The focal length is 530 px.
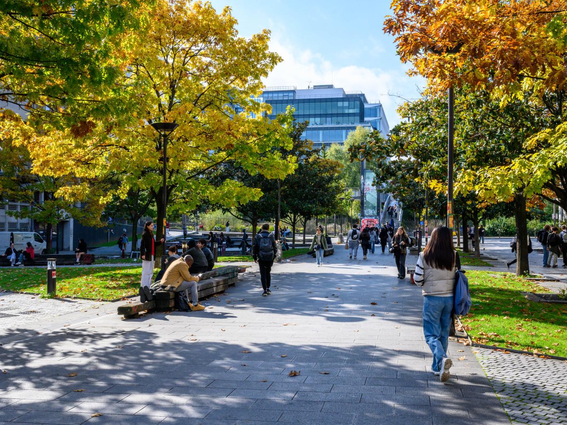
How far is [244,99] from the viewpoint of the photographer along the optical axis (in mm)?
18492

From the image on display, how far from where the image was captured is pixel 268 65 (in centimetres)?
1882

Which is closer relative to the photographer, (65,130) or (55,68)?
(55,68)

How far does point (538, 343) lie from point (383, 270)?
43.4 feet

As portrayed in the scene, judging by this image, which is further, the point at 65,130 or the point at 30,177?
the point at 30,177

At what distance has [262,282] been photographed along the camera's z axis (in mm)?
13572

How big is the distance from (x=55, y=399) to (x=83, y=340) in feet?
9.78

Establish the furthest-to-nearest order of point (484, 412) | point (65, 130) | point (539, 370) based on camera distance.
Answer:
point (65, 130)
point (539, 370)
point (484, 412)

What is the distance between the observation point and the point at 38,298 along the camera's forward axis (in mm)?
13731

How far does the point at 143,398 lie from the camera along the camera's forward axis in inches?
214

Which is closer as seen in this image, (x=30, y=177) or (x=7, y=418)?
(x=7, y=418)

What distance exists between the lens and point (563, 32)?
740 centimetres

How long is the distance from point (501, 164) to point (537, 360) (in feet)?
25.5

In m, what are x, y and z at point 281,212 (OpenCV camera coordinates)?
(-0.17, -0.01, 37.13)

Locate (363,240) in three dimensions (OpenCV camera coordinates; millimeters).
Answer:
(4220, 1460, 28142)

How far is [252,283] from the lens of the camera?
16657 mm

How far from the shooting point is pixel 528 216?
27387 mm

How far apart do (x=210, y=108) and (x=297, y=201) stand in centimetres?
1874

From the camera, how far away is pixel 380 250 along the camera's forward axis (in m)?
38.6

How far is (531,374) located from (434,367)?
1197 mm

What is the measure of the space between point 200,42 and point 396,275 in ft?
34.6

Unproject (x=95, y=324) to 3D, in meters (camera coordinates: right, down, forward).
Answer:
(-3.46, 2.06, 9.86)

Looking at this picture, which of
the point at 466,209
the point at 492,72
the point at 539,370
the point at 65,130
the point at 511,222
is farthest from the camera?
the point at 511,222
